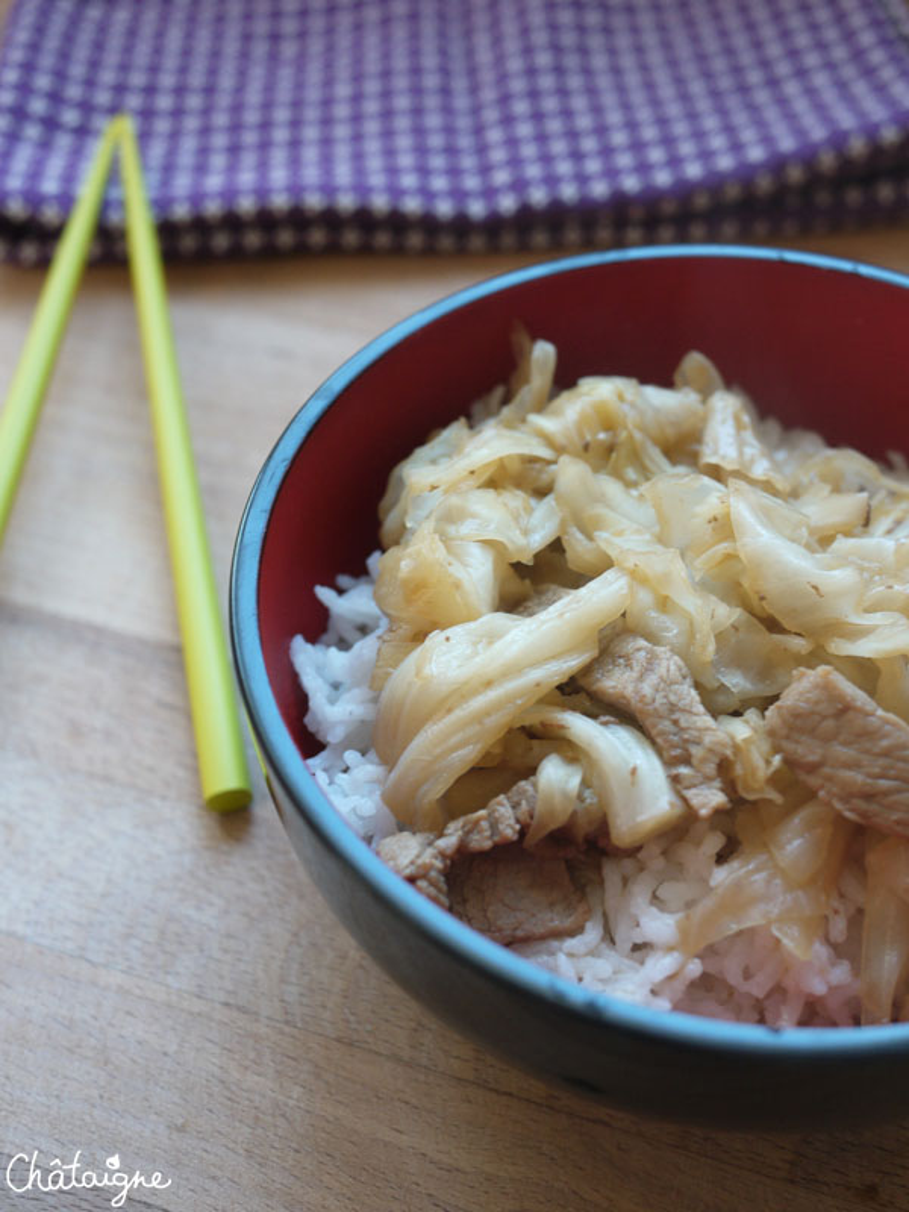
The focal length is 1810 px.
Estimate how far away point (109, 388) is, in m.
0.449
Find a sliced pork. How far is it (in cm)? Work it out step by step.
Location: (493, 871)
Opposite edges: (396, 834), (588, 914)
Span in the image = √((588 − 396)² + (914 − 834)²) = 208 px
Actual span ≈ 3.4 cm
Depth = focal length × actual span / span in the image = 1810 × 3.4 / 208 = 29.6 cm
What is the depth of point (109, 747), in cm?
37.1
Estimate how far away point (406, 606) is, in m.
0.316
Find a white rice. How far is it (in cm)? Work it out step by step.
Location: (618, 885)
Opposite edges: (291, 658), (855, 1021)
Span in the image = √((855 − 291)² + (1021 − 658)²) = 671 px
Actual span ≈ 11.0 cm
Depth = focal length × actual span / span in the image = 1810 × 11.0 / 671 = 29.7 cm
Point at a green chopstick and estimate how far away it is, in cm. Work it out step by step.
Location: (182, 509)
Opposite edges: (121, 115), (231, 806)
Span in the image = √((231 − 121)² + (806 − 115)²) = 700 px
Actual span ≈ 15.0 cm
Depth = focal length × actual span / span in the image = 1810 × 15.0 / 700 = 38.8 cm
